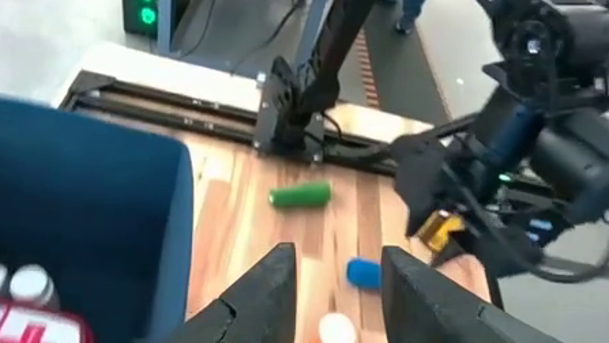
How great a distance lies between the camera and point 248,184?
0.75 meters

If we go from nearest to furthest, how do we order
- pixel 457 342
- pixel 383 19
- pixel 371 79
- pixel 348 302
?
1. pixel 457 342
2. pixel 348 302
3. pixel 371 79
4. pixel 383 19

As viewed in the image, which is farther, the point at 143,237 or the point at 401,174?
the point at 143,237

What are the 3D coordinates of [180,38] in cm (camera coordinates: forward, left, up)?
(216.2, 60.0, 64.1)

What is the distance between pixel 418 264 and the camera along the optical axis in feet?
0.30

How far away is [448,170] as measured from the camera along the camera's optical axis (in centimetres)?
40.3

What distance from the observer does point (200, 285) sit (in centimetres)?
60.6

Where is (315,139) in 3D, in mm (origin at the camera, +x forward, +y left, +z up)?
(801, -19, 57)

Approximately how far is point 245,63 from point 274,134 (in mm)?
1492

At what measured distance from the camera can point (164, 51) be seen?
2010mm

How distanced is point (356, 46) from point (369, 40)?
0.16 metres

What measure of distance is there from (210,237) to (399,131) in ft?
1.57

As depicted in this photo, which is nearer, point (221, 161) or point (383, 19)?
point (221, 161)

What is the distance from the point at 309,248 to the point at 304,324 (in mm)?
127

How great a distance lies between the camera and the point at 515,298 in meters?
1.91

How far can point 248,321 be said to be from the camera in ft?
0.22

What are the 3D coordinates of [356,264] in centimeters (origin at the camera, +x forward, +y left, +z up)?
(65.9, -7.8, -14.0)

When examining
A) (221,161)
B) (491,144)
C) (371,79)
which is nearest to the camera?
(491,144)

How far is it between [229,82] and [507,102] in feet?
2.04

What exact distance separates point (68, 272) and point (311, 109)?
44.0cm

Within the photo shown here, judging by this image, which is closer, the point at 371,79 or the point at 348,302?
the point at 348,302

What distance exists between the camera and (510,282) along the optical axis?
1.96 metres

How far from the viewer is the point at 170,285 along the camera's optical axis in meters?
0.37
